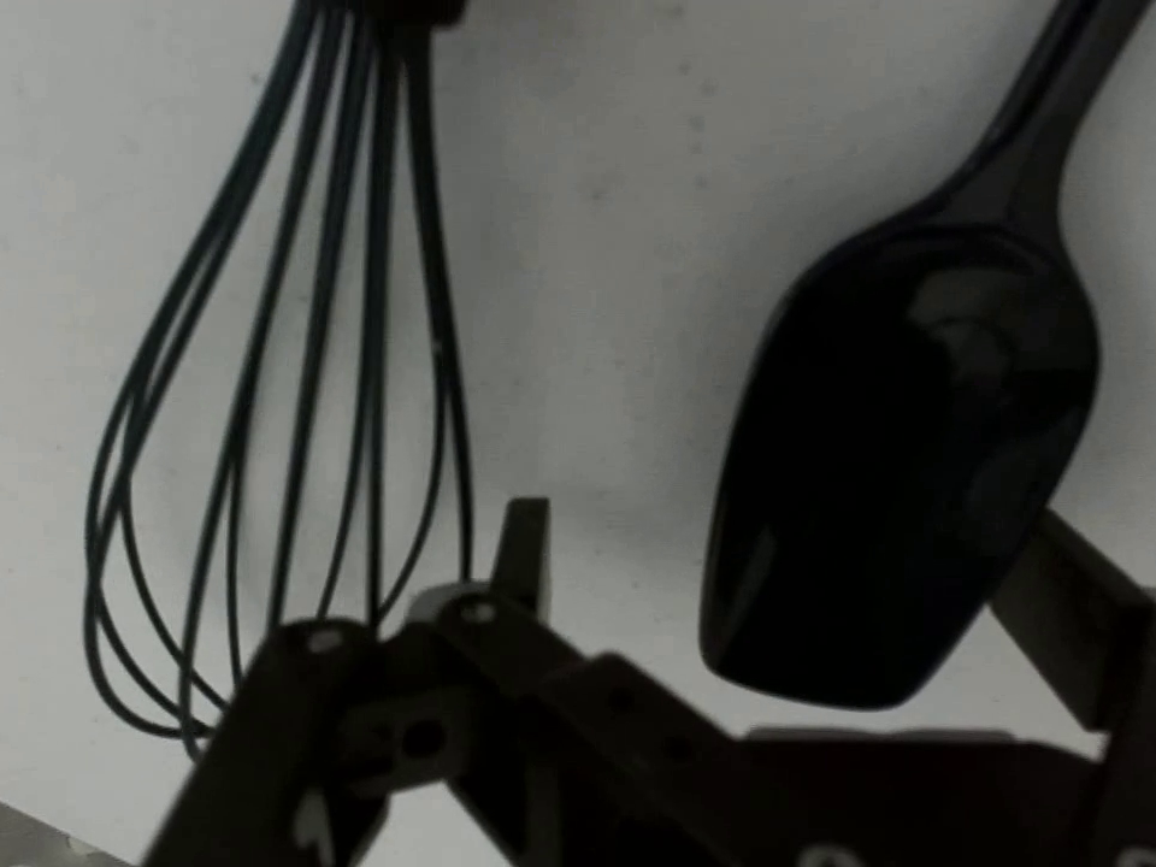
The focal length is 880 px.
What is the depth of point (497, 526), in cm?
17.2
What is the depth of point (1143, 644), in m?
0.12
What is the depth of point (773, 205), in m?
0.13
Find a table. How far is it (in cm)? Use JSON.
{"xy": [593, 277], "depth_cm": 14.1}
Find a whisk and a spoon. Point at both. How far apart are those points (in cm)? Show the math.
Whisk: pixel (310, 375), depth ≈ 15.1 cm
Spoon: pixel (904, 470), depth ≈ 13.6 cm
Gap in the image plane ≈ 9.8 cm
Depth gap = 15.1 - 13.6 = 1.5 cm
Distance = √(gap in the image plane² + depth gap²) = √(9.8² + 1.5²) = 9.9 cm
